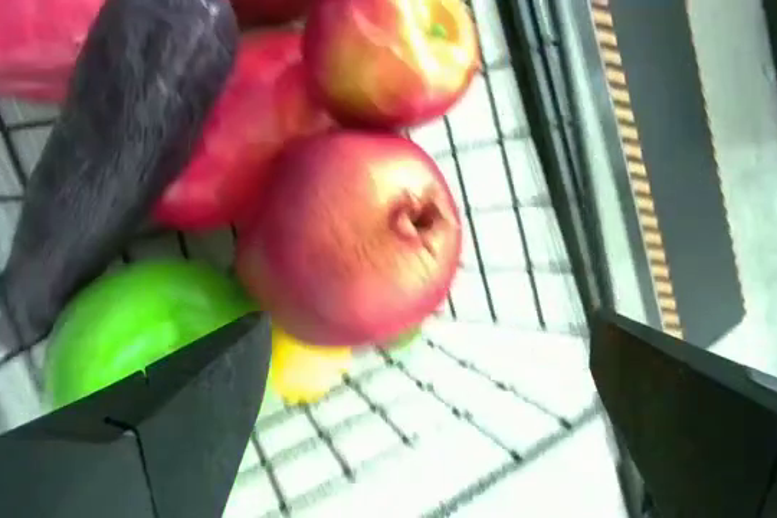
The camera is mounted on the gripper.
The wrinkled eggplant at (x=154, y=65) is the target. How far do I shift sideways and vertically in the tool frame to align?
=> It's 3.1 in to the left and 2.4 in up.
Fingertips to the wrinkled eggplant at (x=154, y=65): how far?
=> Close to 4.4 in.
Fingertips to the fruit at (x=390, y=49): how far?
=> Close to 3.9 in.
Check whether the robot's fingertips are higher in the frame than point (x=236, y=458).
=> Yes.
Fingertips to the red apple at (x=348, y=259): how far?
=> Close to 1.9 in.
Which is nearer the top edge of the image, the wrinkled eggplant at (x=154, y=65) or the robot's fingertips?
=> The wrinkled eggplant at (x=154, y=65) is nearer the top of the image than the robot's fingertips.
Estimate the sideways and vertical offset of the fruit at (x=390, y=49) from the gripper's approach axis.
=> In the gripper frame, pointing the fingers straight at the fruit at (x=390, y=49) calls for a shift of 0.5 in to the left and 2.6 in up.
